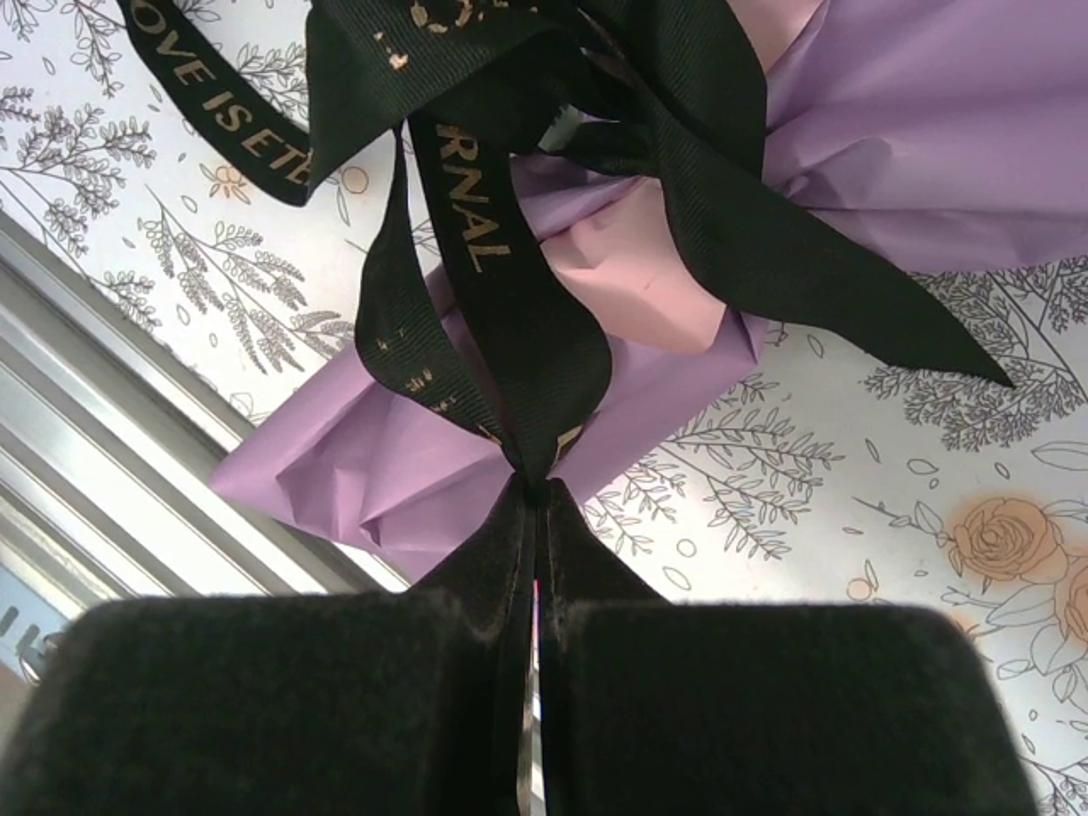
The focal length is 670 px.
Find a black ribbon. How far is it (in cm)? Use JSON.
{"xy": [463, 58], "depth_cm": 12.6}
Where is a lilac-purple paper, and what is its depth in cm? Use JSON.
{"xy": [349, 463], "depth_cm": 16.9}
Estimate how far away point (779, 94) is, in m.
0.15
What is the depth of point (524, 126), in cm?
15.3
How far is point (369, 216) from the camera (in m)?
0.21
